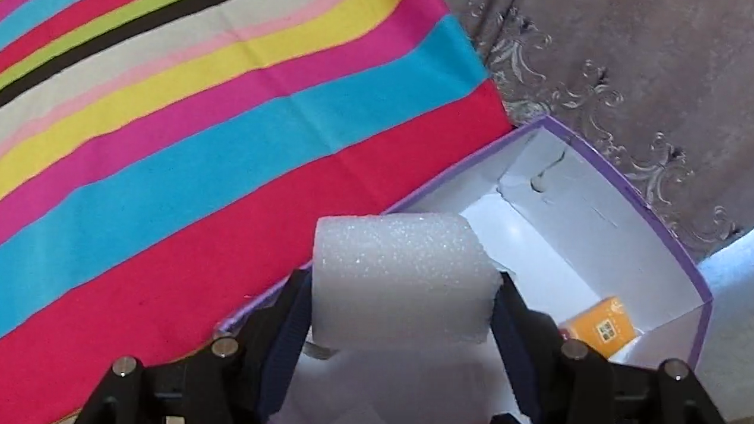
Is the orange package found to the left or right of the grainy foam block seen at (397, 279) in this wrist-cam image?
right
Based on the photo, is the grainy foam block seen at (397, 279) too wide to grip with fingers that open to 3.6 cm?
yes
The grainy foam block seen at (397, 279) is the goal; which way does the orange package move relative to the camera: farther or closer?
closer
